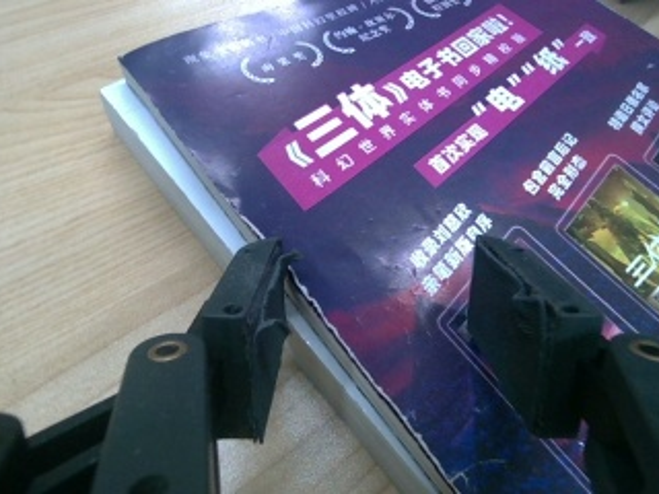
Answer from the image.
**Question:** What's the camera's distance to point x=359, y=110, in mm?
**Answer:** about 128 mm

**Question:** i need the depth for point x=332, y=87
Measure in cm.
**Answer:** about 13.3 cm

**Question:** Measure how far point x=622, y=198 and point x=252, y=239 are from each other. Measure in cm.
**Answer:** about 9.7 cm

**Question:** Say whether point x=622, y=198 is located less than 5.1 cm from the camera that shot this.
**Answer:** no

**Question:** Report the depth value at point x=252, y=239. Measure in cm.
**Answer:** about 10.2 cm

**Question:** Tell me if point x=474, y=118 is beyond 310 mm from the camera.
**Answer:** no

